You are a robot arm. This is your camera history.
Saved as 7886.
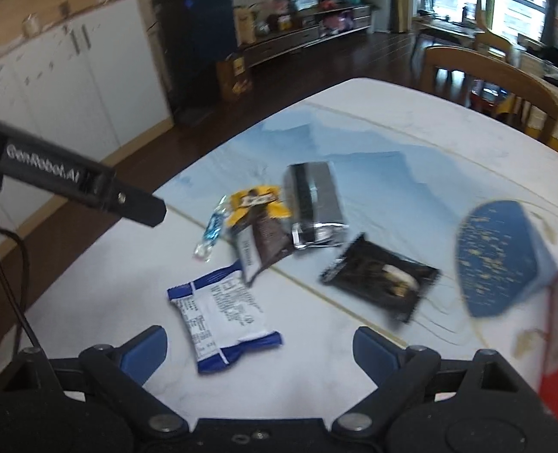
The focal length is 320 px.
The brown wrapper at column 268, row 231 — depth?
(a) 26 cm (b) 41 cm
a
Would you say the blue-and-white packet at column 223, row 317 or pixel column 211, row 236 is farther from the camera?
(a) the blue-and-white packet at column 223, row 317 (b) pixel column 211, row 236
b
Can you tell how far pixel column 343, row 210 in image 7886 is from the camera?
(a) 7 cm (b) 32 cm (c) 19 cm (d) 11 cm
b
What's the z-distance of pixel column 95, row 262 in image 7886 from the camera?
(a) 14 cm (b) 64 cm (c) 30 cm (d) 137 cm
c
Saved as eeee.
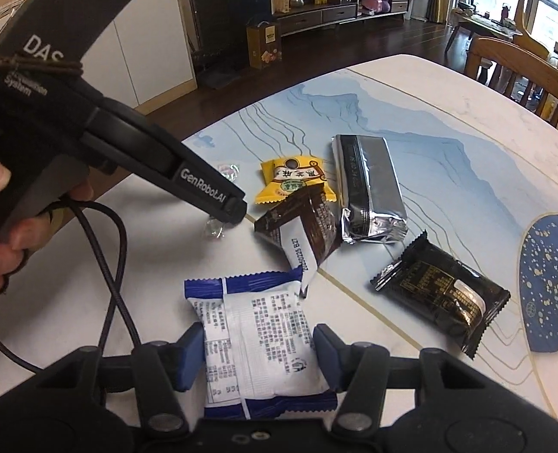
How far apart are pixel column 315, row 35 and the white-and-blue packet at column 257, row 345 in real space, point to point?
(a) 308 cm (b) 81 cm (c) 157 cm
a
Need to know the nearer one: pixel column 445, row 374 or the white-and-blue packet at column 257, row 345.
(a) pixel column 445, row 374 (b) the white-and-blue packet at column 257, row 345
a
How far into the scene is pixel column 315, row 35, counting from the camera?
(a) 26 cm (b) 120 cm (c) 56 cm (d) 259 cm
d
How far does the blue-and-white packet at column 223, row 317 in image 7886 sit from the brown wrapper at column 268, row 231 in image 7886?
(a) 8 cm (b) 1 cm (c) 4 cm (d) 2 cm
a
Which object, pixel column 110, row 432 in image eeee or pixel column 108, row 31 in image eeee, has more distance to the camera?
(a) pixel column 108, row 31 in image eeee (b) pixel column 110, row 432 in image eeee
a
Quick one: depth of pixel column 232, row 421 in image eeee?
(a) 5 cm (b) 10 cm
a
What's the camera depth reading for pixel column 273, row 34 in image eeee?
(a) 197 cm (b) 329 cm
a
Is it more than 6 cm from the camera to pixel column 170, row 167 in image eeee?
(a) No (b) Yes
b
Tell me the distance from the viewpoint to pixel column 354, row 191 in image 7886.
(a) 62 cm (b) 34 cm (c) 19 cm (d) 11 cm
b
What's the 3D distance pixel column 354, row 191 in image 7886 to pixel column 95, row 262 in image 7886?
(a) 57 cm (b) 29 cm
b
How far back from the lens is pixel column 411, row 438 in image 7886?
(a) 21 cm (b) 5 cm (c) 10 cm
b
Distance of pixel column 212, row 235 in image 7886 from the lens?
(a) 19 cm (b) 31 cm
b
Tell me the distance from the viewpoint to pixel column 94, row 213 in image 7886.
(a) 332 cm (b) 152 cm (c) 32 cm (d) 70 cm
b
